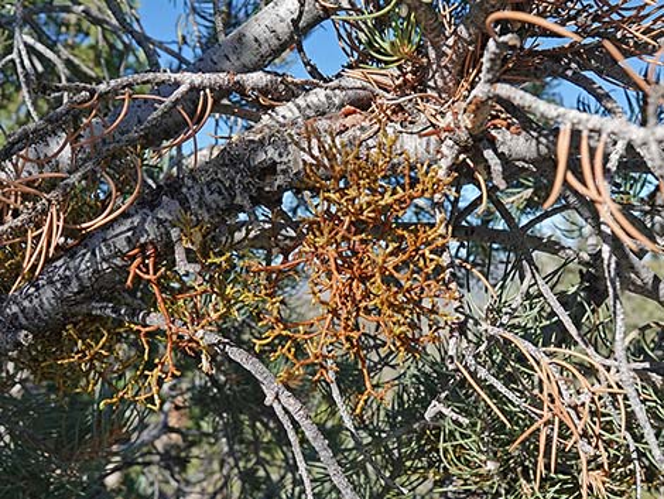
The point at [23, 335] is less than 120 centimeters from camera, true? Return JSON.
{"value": true}
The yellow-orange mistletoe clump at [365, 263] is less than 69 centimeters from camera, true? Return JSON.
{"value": true}
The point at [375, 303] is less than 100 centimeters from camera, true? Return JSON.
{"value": true}
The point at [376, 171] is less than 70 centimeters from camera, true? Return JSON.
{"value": true}
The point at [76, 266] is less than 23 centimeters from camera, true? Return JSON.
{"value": false}
